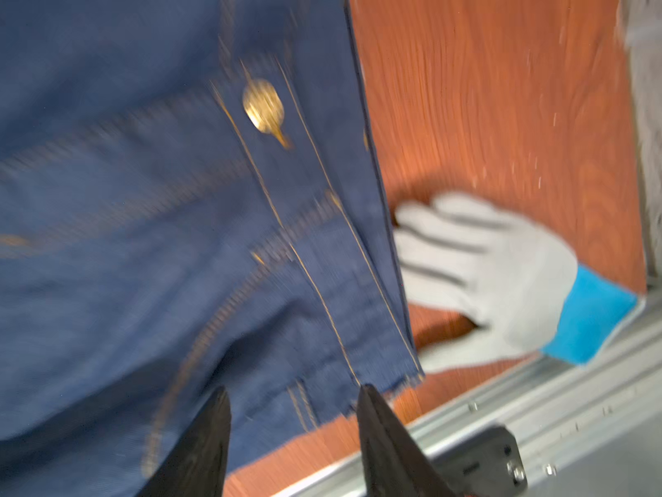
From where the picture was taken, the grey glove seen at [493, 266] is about 211 mm away.
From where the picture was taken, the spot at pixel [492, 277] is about 213 mm away.
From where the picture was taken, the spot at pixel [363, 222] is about 181 mm away.
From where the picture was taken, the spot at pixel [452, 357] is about 227 mm away.
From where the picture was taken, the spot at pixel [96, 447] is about 169 mm away.
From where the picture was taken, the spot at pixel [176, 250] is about 153 mm away.
